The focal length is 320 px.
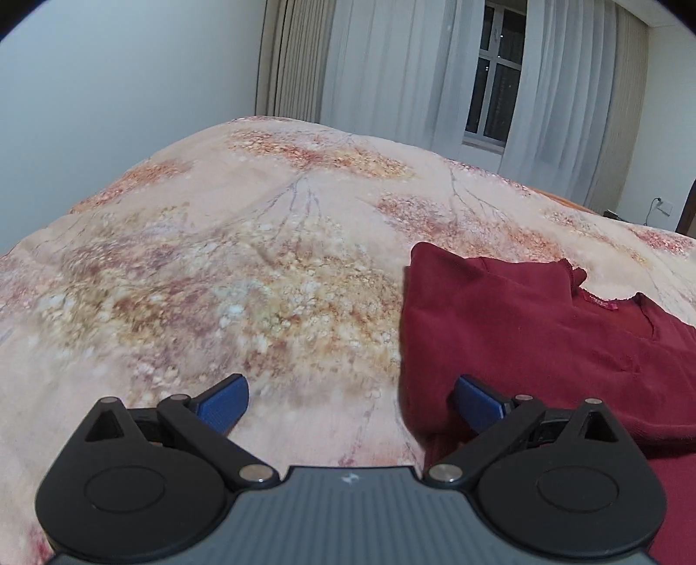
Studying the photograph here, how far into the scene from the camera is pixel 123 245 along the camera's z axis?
21.6cm

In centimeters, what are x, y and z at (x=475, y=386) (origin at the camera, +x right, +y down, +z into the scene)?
(5.0, 3.5, 12.2)

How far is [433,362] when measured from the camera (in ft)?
0.55

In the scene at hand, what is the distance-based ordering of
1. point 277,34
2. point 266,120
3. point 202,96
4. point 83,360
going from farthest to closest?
point 277,34, point 202,96, point 266,120, point 83,360

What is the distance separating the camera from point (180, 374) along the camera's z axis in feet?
0.45

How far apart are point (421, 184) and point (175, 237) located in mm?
342

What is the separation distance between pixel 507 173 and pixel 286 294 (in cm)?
262.0

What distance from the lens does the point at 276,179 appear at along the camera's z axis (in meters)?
0.36

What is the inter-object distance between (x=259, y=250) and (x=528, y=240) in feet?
1.10

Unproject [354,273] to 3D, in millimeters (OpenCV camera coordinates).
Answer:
(2, -21, 241)

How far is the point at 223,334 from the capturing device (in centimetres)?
16.3

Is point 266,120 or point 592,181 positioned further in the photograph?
point 592,181

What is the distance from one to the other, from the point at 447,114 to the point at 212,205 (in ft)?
7.90

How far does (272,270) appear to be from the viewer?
8.58 inches

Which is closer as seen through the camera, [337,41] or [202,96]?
[202,96]

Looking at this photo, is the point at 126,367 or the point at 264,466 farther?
the point at 126,367

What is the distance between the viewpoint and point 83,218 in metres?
0.26

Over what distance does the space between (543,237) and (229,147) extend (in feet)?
1.55

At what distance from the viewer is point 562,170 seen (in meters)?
2.10

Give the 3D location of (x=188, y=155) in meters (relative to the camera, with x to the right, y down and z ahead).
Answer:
(-0.235, -0.209, 0.387)

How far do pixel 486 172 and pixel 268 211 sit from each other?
1.494ft

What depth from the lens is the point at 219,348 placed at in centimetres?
15.5

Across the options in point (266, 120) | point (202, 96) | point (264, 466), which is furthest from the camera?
point (202, 96)
